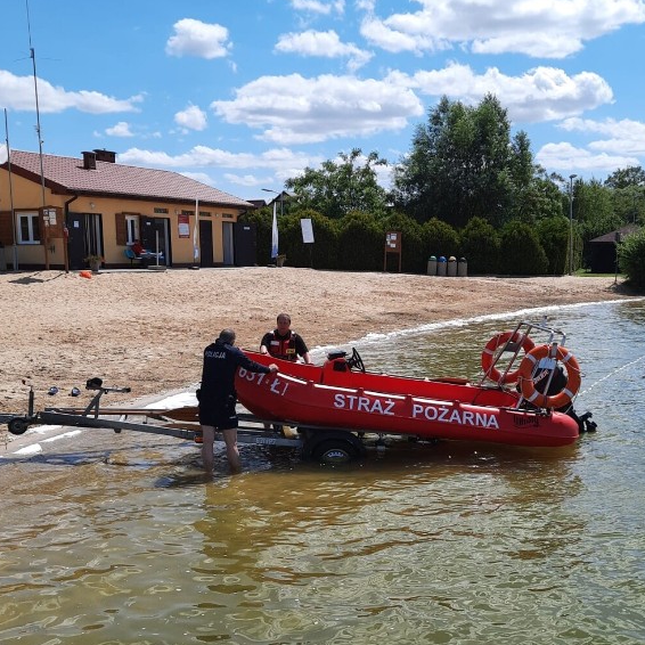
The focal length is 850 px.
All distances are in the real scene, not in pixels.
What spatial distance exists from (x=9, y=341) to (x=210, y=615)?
36.9 feet

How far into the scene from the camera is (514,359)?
38.1 ft

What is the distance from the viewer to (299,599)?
610 cm

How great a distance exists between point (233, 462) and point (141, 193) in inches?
917

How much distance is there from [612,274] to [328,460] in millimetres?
50145

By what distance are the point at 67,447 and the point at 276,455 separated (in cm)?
263

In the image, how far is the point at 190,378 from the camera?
47.4 feet

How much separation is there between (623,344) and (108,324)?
12.9 m

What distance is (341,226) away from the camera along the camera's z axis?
41.1 m

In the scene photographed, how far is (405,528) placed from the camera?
774 cm

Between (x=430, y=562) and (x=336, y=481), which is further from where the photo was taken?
(x=336, y=481)

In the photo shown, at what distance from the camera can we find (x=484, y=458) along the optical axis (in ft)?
34.0

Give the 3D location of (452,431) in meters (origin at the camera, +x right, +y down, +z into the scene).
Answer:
(1.57, 1.31, 10.04)

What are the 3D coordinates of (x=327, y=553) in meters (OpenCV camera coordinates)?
(0.04, 1.95, 7.06)

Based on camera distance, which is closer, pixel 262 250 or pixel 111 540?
pixel 111 540

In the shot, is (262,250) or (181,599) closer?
(181,599)

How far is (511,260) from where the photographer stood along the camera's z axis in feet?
143

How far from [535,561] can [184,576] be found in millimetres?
2871

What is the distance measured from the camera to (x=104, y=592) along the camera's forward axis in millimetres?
6237

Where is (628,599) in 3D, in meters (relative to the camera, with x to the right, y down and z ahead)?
(2.28, 2.06, 6.10)

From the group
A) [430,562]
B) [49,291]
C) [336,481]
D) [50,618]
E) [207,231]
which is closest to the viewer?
[50,618]

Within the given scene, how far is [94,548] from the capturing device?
7.15 metres

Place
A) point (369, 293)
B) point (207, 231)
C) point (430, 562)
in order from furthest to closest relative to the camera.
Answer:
point (207, 231) > point (369, 293) > point (430, 562)
